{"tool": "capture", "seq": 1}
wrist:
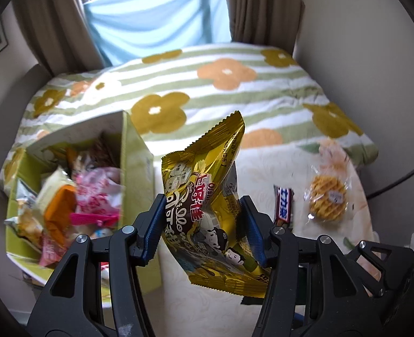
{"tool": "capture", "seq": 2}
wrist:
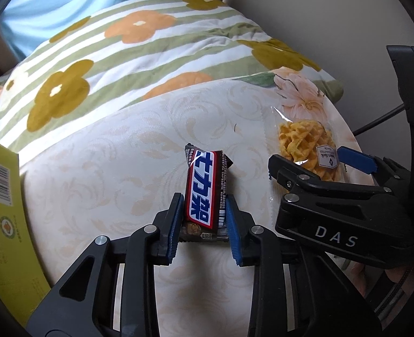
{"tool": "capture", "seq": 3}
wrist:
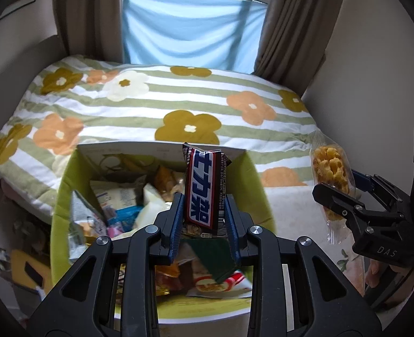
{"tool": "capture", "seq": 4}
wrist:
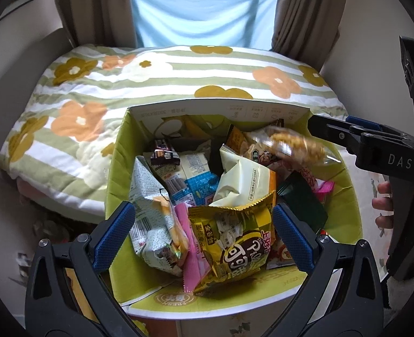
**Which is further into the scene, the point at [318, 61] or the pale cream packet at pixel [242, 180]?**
point at [318, 61]

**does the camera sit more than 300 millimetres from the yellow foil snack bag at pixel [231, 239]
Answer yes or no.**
No.

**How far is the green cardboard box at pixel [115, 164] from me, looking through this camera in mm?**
168

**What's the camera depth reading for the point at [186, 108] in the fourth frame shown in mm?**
226

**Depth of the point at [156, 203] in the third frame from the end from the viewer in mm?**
127

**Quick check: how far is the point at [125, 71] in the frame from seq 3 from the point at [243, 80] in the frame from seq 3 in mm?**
764

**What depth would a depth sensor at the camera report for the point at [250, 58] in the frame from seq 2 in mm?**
360

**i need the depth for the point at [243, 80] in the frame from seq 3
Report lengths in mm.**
957

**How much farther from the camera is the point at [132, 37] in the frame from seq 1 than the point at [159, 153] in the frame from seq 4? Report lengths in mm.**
676

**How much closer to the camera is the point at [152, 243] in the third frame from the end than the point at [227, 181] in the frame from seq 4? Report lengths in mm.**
116

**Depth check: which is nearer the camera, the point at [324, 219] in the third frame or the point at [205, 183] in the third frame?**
point at [205, 183] in the third frame

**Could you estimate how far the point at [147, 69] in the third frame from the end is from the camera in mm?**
380

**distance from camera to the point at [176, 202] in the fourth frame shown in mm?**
227

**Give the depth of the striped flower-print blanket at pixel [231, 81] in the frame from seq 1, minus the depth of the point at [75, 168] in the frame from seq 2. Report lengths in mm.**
564

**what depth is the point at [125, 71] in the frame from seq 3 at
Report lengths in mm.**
807

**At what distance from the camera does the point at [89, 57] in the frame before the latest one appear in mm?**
809

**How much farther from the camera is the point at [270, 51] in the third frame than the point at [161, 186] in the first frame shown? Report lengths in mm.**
644

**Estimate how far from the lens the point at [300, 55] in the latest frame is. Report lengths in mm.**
981

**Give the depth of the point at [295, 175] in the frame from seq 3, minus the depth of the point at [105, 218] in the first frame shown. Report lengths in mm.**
426

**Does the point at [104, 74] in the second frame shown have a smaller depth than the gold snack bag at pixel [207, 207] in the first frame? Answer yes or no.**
No.

